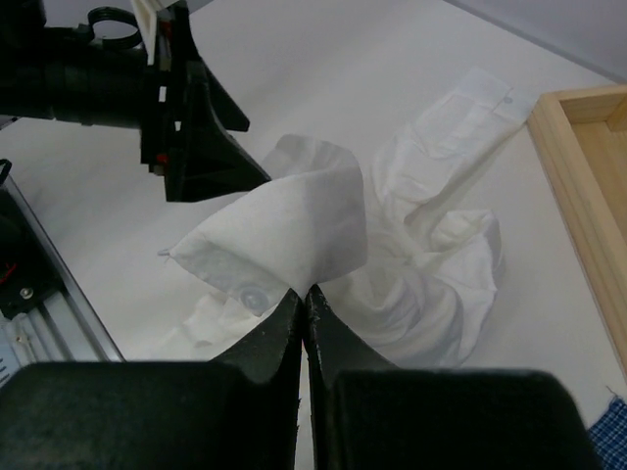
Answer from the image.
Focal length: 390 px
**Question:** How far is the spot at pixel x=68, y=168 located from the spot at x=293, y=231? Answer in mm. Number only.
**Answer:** 553

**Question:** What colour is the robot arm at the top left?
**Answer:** The robot arm at the top left is black.

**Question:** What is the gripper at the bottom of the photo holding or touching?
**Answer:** It is pinching part of a white cloth.

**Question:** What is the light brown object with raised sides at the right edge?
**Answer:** A wooden box or tray

